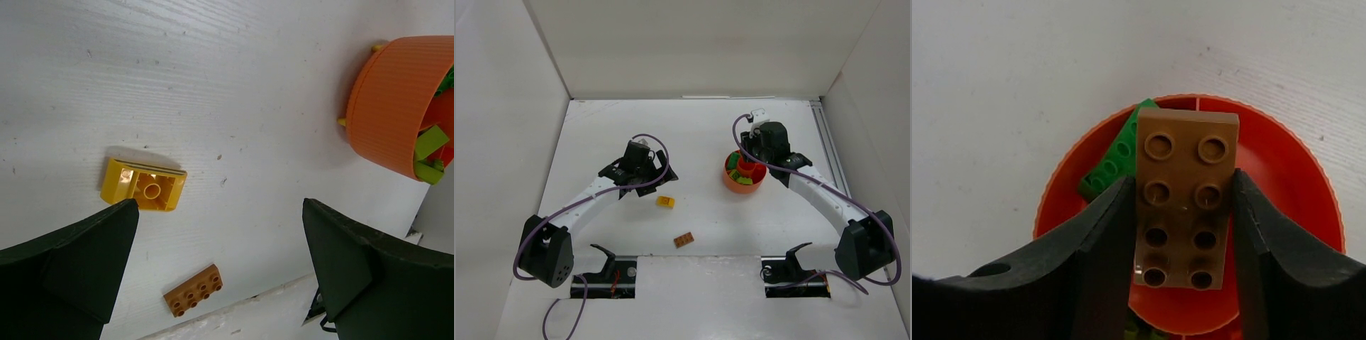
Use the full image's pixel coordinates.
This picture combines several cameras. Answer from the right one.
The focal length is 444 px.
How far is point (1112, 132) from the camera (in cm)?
22.2
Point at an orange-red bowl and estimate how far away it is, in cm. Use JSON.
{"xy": [1294, 179], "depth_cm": 23.4}
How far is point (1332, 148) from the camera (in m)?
0.31
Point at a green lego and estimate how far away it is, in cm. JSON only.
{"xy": [1111, 159], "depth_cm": 22.2}
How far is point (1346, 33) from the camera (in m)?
0.32
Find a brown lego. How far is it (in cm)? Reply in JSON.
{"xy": [1186, 194], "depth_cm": 14.1}
